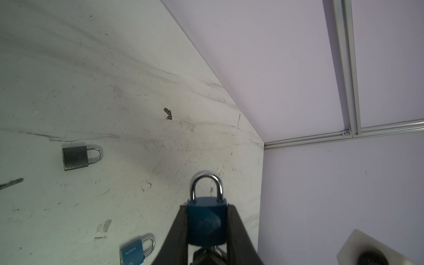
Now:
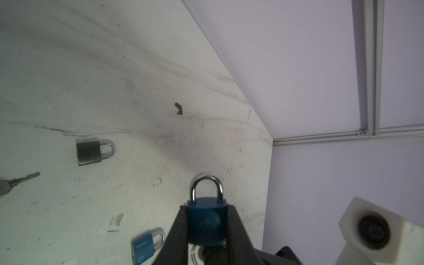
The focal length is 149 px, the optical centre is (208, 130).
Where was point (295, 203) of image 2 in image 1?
[287, 205]
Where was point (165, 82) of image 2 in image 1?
[154, 88]
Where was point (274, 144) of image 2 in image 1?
[265, 148]
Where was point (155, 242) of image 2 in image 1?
[145, 248]
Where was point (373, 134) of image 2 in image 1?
[356, 133]
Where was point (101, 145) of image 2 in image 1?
[88, 150]
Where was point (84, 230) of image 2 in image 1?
[69, 237]
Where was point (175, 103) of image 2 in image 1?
[164, 108]
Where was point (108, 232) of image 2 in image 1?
[95, 238]
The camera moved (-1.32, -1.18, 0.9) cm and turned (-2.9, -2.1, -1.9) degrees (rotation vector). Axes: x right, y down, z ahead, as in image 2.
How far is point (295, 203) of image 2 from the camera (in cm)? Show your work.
In image 1: (287, 205)
Lens distortion: small, but non-square pixels can throw off triangulation
Depth by eye ≈ 66.8 cm
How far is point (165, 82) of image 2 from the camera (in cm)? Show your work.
In image 1: (154, 88)
Lens distortion: small
Corrected for the turn = (154, 88) rotated by (2.9, 2.1, 1.9) degrees = (161, 79)
Disparity in x = 161 - 165 = -4 px, too small to triangulate
Depth by eye ≈ 36.3 cm
